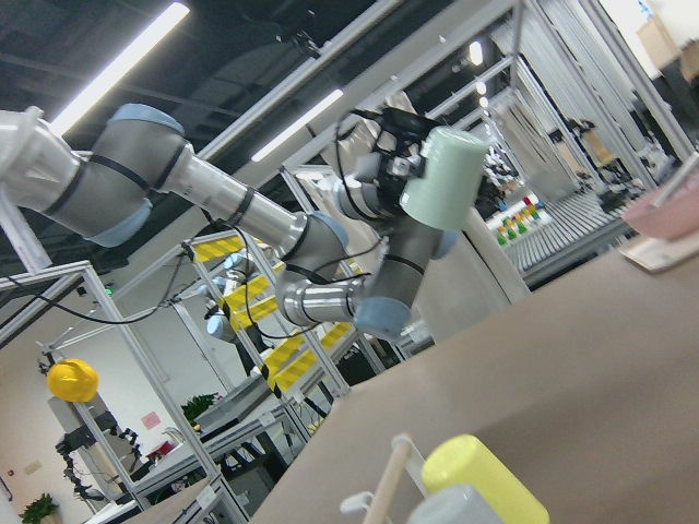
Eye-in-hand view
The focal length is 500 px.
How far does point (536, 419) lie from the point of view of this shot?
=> Around 0.737 meters
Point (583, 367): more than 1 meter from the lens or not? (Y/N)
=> N
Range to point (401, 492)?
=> Around 0.769 meters
